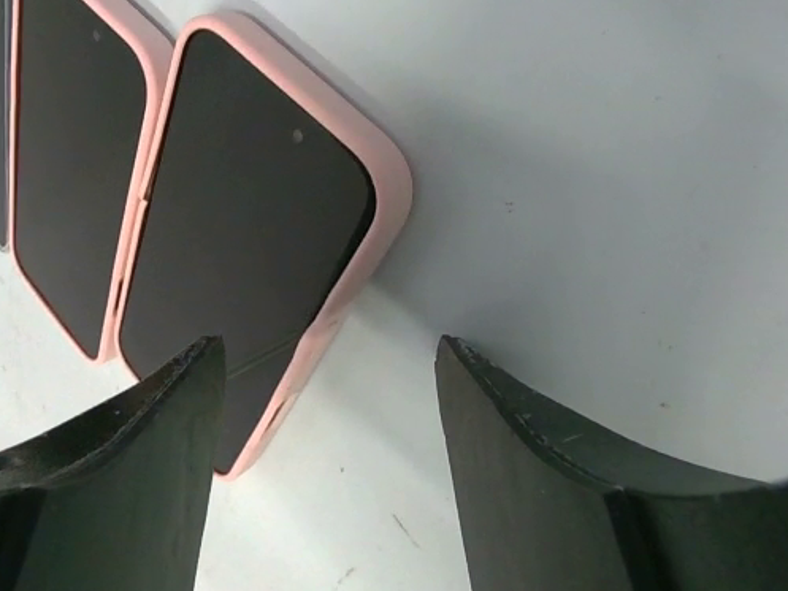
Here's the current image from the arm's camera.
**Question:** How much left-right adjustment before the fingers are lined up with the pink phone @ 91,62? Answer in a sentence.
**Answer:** The left/right gap between the gripper fingers and the pink phone @ 91,62 measures 0.074 m left.

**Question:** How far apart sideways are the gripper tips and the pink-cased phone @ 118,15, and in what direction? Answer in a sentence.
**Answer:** Measured left/right from the fingertips, the pink-cased phone @ 118,15 sits 0.060 m left.

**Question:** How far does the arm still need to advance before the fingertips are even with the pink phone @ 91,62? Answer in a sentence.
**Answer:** The along-axis distance from the fingertips to the pink phone @ 91,62 works out to 0.090 m.

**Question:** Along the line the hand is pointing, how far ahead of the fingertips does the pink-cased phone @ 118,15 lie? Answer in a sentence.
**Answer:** Counting only the direction the gripper points, the pink-cased phone @ 118,15 is ahead of the jaw tips by 0.087 m.

